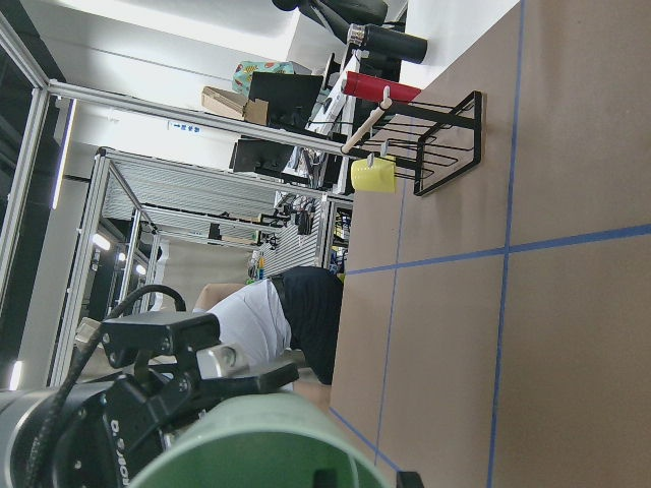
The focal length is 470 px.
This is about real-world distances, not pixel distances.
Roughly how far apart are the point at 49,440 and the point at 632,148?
0.57 m

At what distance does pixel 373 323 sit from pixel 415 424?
1.048 feet

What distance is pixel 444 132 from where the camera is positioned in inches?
36.50

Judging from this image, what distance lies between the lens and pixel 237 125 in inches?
56.37

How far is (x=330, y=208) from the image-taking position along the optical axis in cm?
204.9

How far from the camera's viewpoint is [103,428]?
0.27 meters

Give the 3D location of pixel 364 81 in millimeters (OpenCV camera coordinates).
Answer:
(108, -444, 1299)

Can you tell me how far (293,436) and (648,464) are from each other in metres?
0.40

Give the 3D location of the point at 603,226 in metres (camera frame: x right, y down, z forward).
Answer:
(0.305, -0.018, 0.514)

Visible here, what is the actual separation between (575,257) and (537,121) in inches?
8.44

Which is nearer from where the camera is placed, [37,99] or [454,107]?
[454,107]

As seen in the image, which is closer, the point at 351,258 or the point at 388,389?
the point at 388,389

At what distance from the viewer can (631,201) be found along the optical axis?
484 millimetres

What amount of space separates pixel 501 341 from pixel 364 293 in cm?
61.1

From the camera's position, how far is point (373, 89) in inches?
51.58

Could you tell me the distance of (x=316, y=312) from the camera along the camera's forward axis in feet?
5.16

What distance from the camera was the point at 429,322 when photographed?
34.24 inches

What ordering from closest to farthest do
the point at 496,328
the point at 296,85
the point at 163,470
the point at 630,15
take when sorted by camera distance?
the point at 163,470, the point at 630,15, the point at 496,328, the point at 296,85

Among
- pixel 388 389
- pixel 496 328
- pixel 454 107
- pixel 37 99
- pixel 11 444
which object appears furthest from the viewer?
pixel 37 99

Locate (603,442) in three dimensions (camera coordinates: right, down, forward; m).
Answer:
(0.281, 0.203, 0.472)

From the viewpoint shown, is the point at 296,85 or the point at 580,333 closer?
the point at 580,333

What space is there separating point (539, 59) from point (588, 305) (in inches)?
14.33

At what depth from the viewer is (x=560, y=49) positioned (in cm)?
62.5
